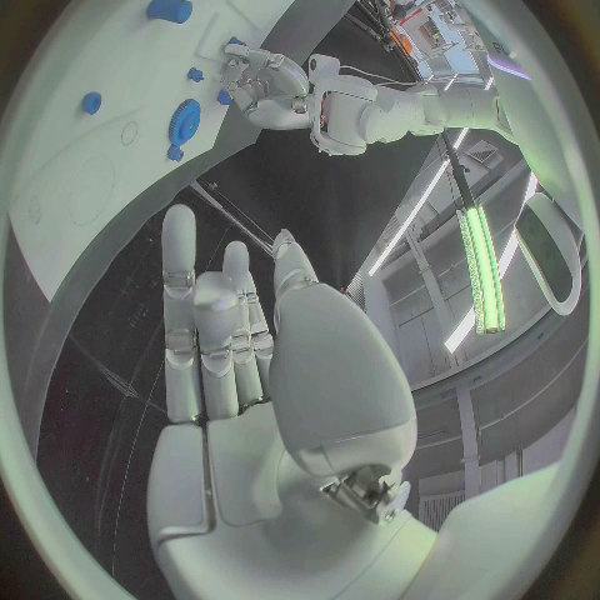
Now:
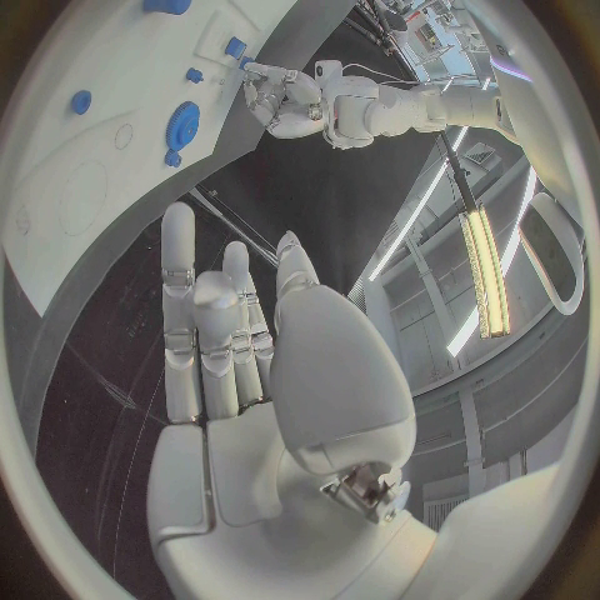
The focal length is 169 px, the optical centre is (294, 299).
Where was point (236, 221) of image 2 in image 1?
[236, 214]
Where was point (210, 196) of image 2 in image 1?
[210, 189]
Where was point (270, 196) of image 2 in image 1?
[270, 190]
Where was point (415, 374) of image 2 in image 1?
[413, 369]
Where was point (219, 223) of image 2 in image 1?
[219, 215]
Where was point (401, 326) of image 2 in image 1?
[400, 322]
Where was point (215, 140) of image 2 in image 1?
[215, 135]
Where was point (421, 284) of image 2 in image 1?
[421, 280]
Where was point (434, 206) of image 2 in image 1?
[435, 203]
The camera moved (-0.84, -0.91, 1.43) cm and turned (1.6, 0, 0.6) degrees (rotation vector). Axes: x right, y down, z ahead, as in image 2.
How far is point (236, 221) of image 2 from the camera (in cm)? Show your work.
Match in image 1: (236, 214)
Lens distortion: too large to triangulate
Depth by eye ~ 97.5 cm
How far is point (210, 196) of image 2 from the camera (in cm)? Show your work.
Match in image 1: (210, 189)
Lens distortion: too large to triangulate
Depth by eye ~ 87.1 cm
